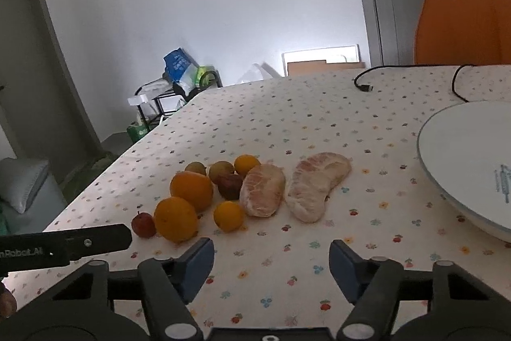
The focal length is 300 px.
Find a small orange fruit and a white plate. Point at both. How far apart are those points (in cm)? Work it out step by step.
Small orange fruit: at (193, 186), depth ≈ 27.0 cm
White plate: at (510, 165), depth ≈ 22.0 cm
Gap across the image ≈ 29.8 cm
Depth gap = 27.0 - 22.0 = 5.0 cm
Total distance = √(gap across the image² + depth gap²) = √(29.8² + 5.0²) = 30.2 cm
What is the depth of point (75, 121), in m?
2.26
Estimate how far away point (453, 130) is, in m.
0.25
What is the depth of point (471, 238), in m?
0.18
